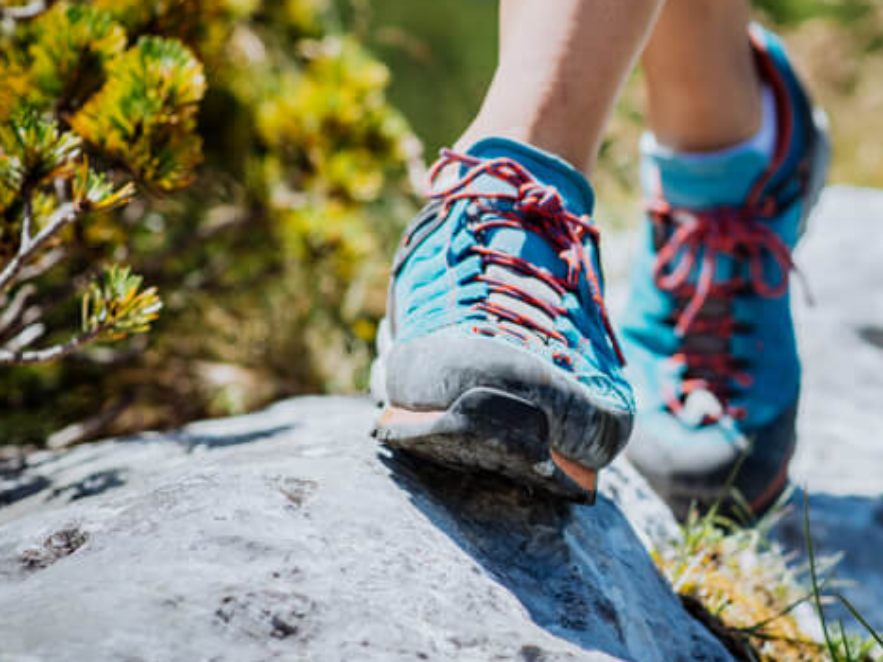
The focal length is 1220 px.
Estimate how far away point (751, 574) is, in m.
0.70
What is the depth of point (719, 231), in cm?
74.4
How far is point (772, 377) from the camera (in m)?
0.74
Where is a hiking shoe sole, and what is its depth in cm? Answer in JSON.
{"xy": [488, 441], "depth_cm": 51.6}
